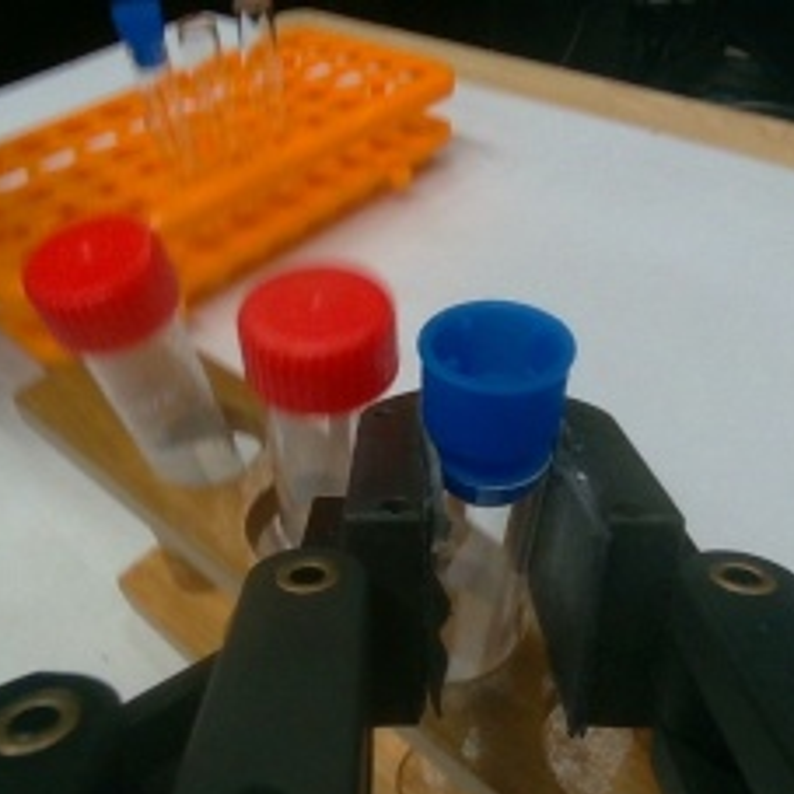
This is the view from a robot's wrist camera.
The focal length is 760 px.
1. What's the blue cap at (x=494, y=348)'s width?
1.3 cm.
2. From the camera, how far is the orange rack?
33.1 cm.
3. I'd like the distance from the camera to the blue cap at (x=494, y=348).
7.4 cm.
